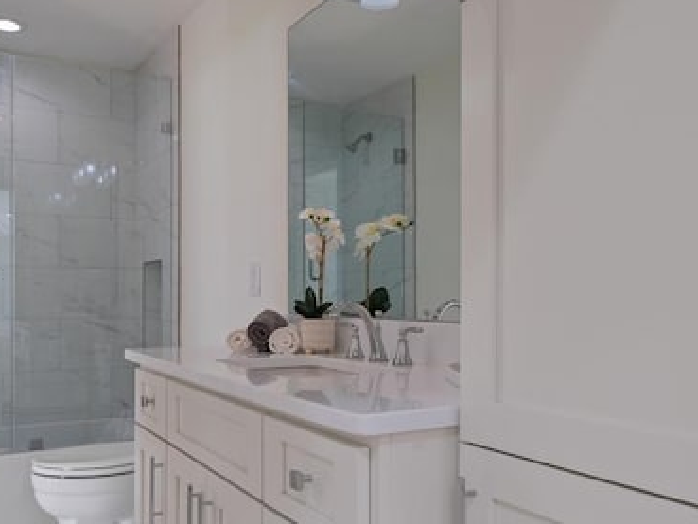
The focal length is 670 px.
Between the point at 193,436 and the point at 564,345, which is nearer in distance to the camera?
the point at 564,345

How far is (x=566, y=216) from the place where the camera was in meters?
0.87

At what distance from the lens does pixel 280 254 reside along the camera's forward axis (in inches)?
92.1

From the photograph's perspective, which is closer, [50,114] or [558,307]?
[558,307]

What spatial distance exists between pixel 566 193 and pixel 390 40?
3.89ft

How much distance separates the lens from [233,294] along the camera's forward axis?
8.78 ft

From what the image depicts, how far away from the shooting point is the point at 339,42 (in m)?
2.11

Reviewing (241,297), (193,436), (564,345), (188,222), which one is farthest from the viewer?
(188,222)

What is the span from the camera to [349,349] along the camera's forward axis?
2014 millimetres

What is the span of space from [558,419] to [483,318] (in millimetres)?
185

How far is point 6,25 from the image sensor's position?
3.19 metres

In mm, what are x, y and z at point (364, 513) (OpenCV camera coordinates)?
(21, 362, 945)

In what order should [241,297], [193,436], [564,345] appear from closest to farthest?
1. [564,345]
2. [193,436]
3. [241,297]

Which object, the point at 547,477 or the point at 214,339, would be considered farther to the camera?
the point at 214,339

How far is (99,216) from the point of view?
12.3 ft

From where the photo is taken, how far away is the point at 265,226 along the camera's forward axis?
244 centimetres

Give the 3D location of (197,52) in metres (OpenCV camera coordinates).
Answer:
(-0.69, -0.95, 3.07)

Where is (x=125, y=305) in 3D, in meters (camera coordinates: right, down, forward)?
(-1.27, 0.25, 3.74)

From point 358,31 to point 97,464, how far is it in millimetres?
1718

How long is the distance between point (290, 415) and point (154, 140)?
110 inches

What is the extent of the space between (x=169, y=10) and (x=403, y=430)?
106 inches

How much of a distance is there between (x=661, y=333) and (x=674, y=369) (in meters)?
0.04

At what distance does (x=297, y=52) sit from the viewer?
227 cm
